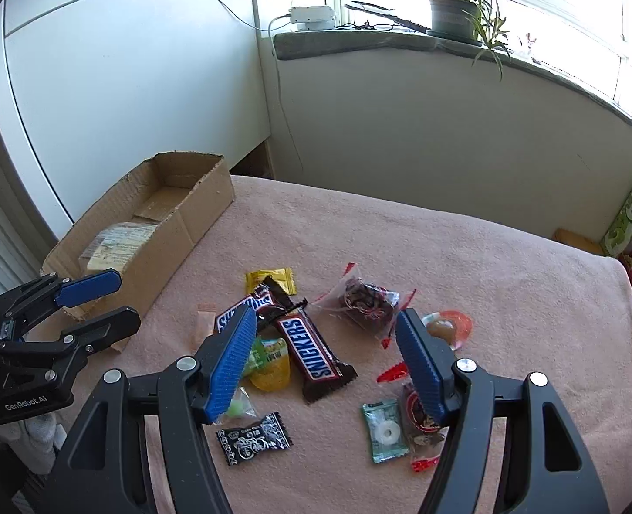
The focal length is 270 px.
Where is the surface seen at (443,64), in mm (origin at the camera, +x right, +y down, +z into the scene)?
(287, -430, 439)

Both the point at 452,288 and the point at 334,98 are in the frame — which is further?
the point at 334,98

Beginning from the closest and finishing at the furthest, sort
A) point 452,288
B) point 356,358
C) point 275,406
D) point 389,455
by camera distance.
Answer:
point 389,455 → point 275,406 → point 356,358 → point 452,288

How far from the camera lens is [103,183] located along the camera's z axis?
1.101 feet

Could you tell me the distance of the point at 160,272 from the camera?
24.2 centimetres

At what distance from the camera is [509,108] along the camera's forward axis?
43.6 cm

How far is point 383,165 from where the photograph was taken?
69.2 centimetres

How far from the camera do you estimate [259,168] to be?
850mm

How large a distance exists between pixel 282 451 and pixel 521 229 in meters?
0.845

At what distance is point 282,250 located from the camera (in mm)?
278

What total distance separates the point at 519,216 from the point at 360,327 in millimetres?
713

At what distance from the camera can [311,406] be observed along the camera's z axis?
6.89 inches

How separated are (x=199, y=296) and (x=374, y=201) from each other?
0.228m

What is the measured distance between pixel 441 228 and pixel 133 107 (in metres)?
0.524

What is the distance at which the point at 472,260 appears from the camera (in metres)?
0.243

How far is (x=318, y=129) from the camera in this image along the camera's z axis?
686mm

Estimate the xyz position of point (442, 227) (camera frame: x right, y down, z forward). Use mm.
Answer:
(143, -32, 278)

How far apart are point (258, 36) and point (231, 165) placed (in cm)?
38.2

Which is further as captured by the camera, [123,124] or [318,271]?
[123,124]

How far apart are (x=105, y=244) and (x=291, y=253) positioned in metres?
0.231

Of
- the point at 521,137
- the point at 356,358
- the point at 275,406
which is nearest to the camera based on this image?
the point at 275,406

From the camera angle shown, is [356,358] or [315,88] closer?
[356,358]

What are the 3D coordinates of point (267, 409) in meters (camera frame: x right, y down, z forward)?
(-0.036, 0.113, 0.174)
